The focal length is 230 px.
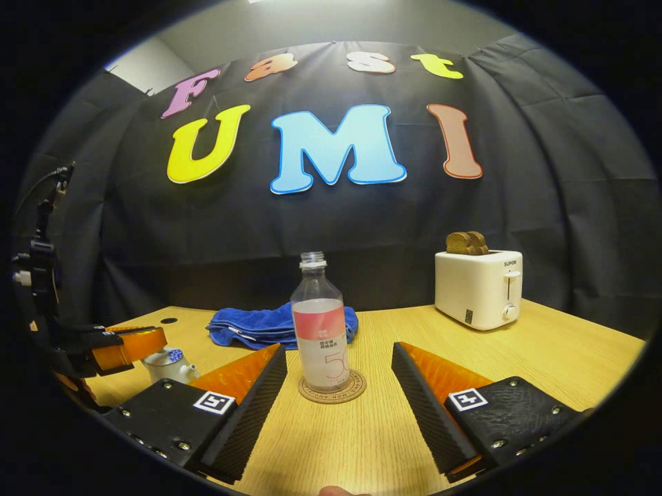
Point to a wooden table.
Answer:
[557, 365]

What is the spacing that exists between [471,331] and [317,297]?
354 millimetres

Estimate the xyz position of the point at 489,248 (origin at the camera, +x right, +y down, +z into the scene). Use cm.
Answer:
(47.8, -0.2, 54.4)

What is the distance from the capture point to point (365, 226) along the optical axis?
574mm

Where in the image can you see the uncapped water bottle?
(321, 323)

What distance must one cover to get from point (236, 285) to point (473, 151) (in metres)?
0.88

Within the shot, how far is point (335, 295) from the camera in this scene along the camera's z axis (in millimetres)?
233

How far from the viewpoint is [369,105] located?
0.57m

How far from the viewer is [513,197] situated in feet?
1.70

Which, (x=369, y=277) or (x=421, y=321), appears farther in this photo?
(x=369, y=277)

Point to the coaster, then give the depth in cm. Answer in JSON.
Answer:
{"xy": [334, 397], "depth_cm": 22.3}

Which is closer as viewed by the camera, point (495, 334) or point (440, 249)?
point (495, 334)

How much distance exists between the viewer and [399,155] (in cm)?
56.1

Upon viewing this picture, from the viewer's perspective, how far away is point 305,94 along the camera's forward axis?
596 mm

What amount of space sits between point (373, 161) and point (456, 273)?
39.7cm

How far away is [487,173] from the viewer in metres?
0.54

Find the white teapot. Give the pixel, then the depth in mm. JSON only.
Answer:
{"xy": [169, 364], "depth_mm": 184}

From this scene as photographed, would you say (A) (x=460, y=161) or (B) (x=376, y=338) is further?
(A) (x=460, y=161)

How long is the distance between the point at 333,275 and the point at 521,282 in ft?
1.52

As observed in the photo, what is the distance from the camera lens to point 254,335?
388mm

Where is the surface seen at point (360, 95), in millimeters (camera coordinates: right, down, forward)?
(95, -587, 576)
